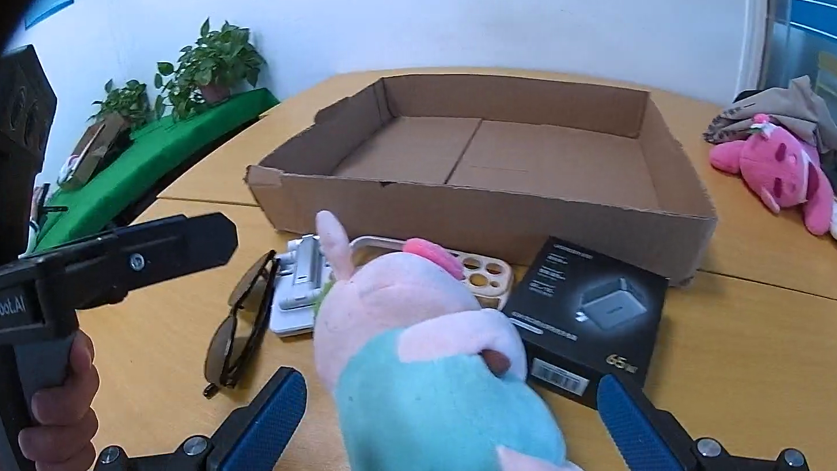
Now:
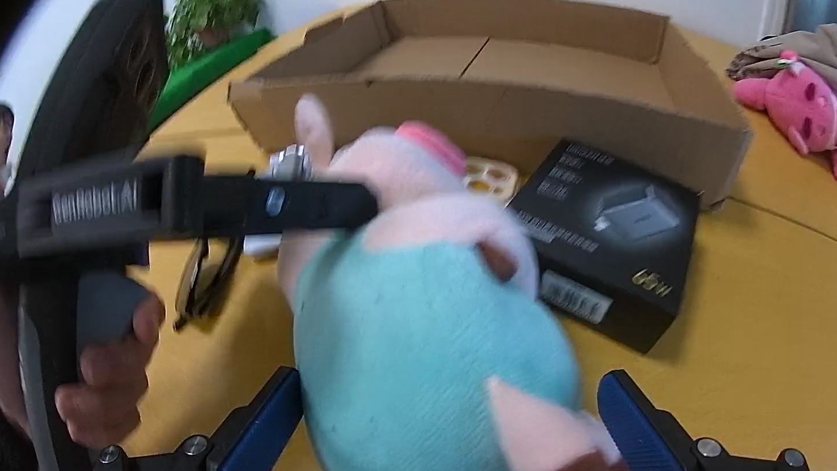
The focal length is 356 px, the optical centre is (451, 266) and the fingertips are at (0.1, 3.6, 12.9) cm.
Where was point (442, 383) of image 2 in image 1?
[466, 453]
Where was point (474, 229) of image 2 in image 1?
[478, 341]
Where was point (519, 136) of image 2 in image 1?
[512, 235]
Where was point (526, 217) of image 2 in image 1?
[519, 316]
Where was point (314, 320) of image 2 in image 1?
[364, 412]
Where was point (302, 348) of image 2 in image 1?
[350, 431]
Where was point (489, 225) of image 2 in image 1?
[489, 337]
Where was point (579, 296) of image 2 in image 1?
[563, 375]
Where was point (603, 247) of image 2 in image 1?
[582, 337]
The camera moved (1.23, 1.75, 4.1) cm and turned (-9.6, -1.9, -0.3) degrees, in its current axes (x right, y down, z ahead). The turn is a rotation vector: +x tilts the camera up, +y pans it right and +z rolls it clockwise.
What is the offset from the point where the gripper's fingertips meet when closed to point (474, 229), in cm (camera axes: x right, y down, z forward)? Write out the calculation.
Same point in image 1: (478, 341)
Lens distortion: small
Without the rotation = (478, 341) rotated by (9.6, 1.9, 0.3) degrees = (489, 281)
Parallax in y = 281 - 229 = 52 px
Pixels from centre = 281 - 266 = 15 px
Depth = (focal length * move down - pixels from centre * move ahead) / parallax = (356 * 1.75 - 15 * 4.1) / 52 = (623 - 61.5) / 52 = 561.5 / 52 = 10.8 cm
Right of the camera = (x - centre x) * depth / focal length = (474 - 451) * 10.8 / 356 = 0.7 cm
Down from the camera = (y - centre y) * depth / focal length = (229 - 266) * 10.8 / 356 = -1.1 cm
From the fingertips = (right, down, depth) - fingertips = (0.7, -1.1, 10.8) - (0.1, 3.6, 12.9) = (0.6, -4.7, -2.1) cm
Is that point where the fingertips would close? no
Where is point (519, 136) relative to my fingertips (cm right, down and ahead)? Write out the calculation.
Same point in image 1: (512, 235)
Lens distortion: too large to triangulate
Depth by eye: about 21.7 cm
Right of the camera: about 4.5 cm
Down from the camera: about -8.4 cm
From the fingertips = (right, down, depth) - fingertips = (4.5, -8.4, 21.7) - (0.1, 3.6, 12.9) = (4.4, -12.0, 8.8) cm
Is that point where the fingertips would close? no
